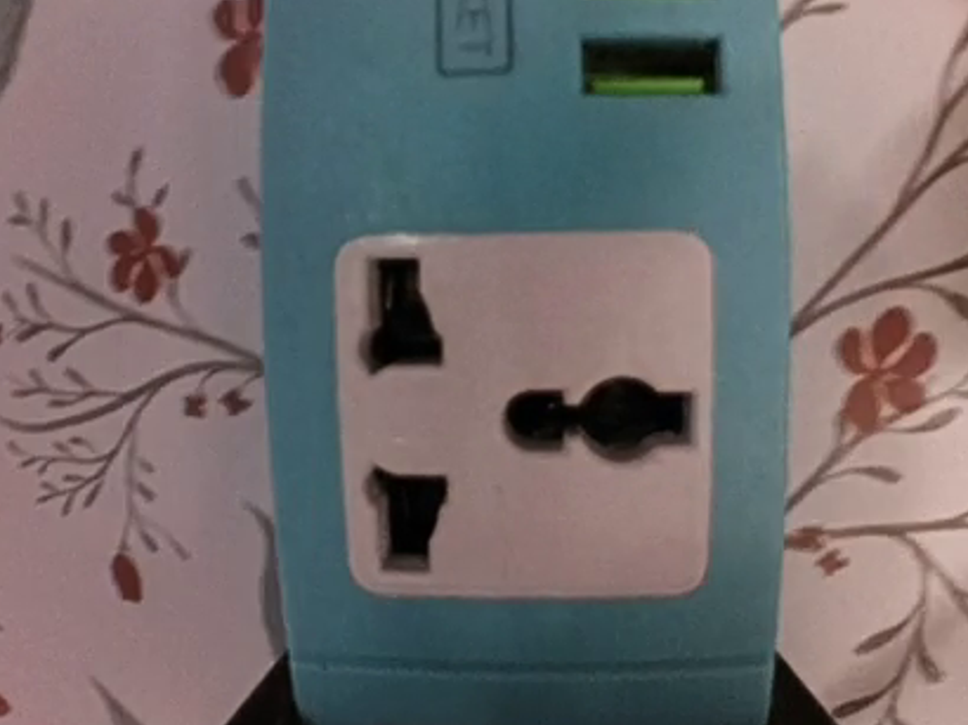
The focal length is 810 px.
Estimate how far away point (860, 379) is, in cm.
9.8
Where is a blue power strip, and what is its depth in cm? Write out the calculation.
Pixel: (530, 223)
Edge pixels: (265, 283), (787, 283)
Size in the image = 787 - 265 = 522 px
Actual size ≈ 4.6 cm
Depth = focal length × actual size / size in the image = 810 × 4.6 / 522 = 7.1 cm
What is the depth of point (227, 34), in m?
0.10
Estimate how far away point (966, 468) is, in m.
0.10
